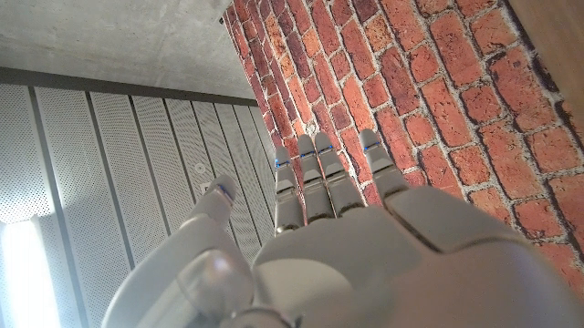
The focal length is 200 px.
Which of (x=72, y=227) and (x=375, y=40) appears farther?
(x=72, y=227)

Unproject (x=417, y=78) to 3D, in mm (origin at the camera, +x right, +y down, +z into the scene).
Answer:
(373, -237, 581)

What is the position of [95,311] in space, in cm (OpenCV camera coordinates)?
(-84.5, 57.8, 89.5)

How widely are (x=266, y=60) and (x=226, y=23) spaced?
348 millimetres

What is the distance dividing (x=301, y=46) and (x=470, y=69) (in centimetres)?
54.4

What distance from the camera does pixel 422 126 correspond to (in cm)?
58.9

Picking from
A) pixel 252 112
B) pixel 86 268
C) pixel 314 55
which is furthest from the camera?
pixel 252 112

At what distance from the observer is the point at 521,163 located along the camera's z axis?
0.482 metres

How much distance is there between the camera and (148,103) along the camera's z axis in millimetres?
1338

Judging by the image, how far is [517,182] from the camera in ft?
1.610

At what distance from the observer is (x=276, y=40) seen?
876 millimetres

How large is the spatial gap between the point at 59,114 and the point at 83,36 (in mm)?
375

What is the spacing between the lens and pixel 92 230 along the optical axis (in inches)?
38.17

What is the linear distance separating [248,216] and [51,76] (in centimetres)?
131.8

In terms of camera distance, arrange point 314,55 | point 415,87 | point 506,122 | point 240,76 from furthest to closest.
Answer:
point 240,76
point 314,55
point 415,87
point 506,122

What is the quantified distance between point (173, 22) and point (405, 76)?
3.702 ft

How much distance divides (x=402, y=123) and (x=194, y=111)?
144.9 cm

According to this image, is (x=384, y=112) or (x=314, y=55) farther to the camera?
(x=314, y=55)

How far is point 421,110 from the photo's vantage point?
0.586m

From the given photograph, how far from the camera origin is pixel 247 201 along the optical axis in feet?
5.375

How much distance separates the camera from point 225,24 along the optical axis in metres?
1.059

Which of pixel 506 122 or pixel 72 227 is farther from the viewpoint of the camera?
pixel 72 227

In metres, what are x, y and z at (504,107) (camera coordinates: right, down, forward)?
(0.519, -0.134, 0.486)
